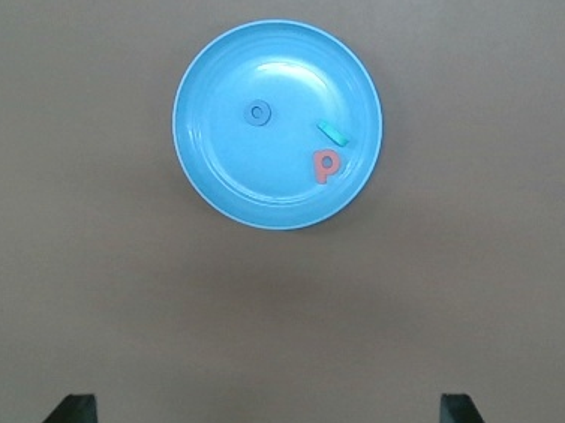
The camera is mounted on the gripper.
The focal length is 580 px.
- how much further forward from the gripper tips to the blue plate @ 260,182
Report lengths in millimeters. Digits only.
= 416
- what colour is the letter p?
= red
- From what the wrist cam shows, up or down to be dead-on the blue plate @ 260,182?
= up
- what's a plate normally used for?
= serving or holding food
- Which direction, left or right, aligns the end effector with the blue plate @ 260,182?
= left
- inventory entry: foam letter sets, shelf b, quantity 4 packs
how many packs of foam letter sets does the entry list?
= 4 packs
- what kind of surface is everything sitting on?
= it's all on a plain, smooth grey-brown surface.
